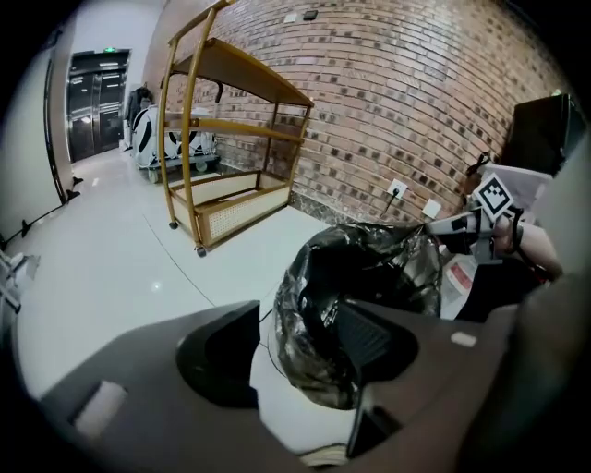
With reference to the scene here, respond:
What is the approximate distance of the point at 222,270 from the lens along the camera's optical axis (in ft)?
1.535

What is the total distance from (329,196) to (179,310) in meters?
0.926

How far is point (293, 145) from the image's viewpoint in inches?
32.58

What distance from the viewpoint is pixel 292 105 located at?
70.4 centimetres

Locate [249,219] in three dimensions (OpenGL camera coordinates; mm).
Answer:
(-240, 70, -658)

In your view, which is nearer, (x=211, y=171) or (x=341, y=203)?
(x=341, y=203)

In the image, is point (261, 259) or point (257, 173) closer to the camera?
point (261, 259)

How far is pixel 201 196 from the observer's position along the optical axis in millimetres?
637

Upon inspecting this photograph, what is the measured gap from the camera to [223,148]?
3.576 feet

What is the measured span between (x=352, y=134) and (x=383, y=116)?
199 millimetres

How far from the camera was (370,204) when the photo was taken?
785 mm

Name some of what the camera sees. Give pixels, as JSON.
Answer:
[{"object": "bin", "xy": [319, 323]}]

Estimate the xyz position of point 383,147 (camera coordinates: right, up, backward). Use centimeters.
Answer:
(45.6, 46.6, -61.5)

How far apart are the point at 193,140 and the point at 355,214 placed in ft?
4.637

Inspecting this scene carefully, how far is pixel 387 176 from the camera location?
0.675 meters

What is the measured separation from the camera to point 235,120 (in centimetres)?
90.7

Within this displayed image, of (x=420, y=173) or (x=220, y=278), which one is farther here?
(x=420, y=173)

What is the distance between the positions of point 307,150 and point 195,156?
983 millimetres
